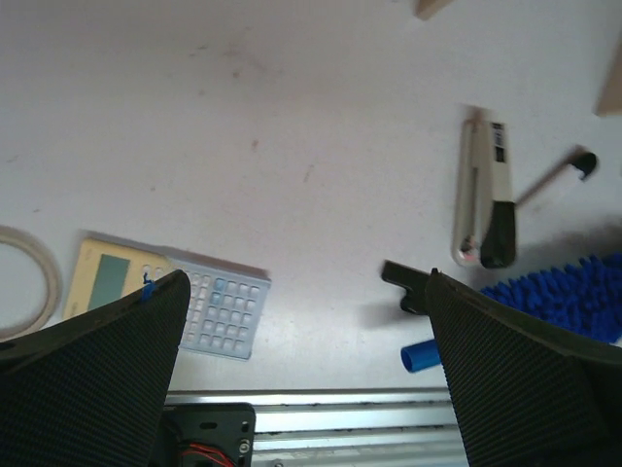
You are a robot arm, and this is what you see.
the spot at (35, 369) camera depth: 65 millimetres
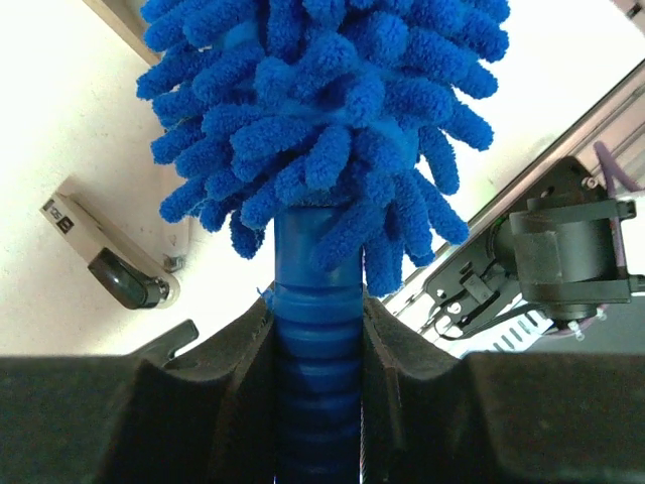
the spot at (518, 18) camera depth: 395 millimetres
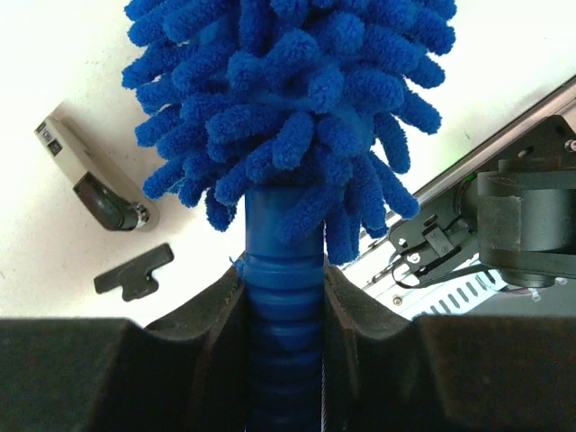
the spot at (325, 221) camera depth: 107 millimetres
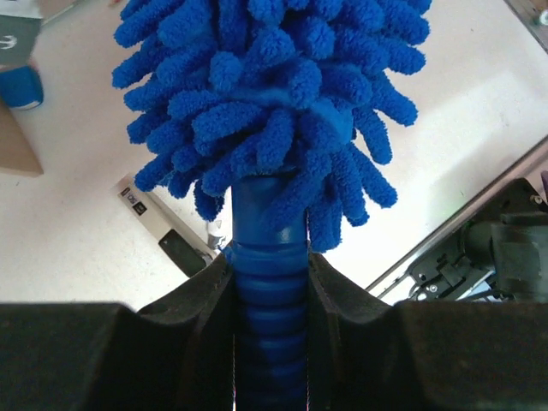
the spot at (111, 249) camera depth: 433 millimetres
